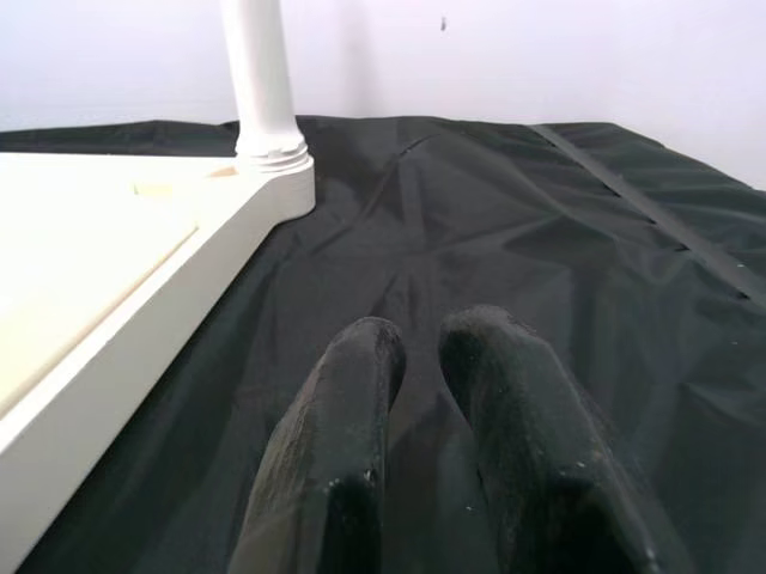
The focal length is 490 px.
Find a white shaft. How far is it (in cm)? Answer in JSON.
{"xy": [269, 144], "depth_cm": 29.8}
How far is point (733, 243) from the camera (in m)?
0.284
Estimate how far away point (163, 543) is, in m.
0.140
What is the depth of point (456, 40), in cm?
44.6
